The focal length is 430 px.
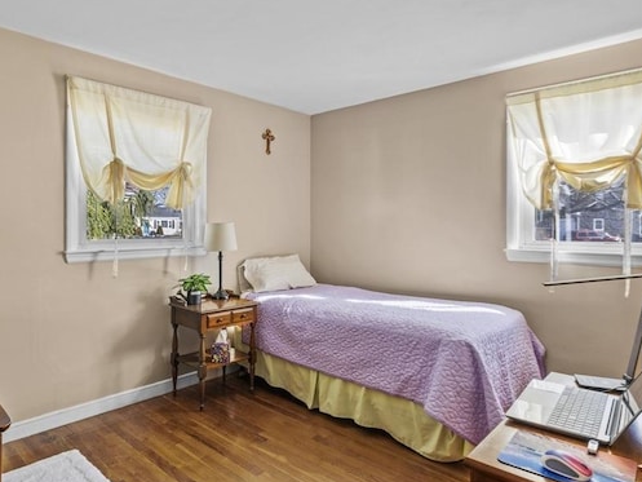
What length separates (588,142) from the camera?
285cm

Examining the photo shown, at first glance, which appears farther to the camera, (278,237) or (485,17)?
(278,237)

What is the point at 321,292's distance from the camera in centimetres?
360

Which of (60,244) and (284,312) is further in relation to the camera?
(284,312)

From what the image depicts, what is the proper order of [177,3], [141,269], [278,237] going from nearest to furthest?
[177,3]
[141,269]
[278,237]

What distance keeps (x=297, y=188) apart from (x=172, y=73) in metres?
1.61

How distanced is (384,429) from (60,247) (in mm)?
2332

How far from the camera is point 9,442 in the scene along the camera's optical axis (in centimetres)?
243

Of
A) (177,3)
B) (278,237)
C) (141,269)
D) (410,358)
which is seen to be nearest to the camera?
(177,3)

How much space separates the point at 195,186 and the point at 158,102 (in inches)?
26.1

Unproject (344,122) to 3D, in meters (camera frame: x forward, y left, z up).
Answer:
(4.11, -0.21, 1.13)

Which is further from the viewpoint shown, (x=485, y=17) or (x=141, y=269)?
(x=141, y=269)

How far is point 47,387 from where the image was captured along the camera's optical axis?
260 centimetres

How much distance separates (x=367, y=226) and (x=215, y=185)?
1.41 metres

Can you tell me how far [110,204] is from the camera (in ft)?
9.55

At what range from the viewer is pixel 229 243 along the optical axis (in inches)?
127

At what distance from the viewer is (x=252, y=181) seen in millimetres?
3825

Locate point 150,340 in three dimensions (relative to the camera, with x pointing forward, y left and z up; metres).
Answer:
(3.14, 1.27, -0.74)

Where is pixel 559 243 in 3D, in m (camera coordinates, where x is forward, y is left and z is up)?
(3.02, -1.59, -0.02)

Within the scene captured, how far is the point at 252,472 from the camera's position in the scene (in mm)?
2254

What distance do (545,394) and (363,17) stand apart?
1.99m

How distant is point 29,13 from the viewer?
2.21 m

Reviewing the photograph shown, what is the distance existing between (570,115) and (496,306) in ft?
4.36
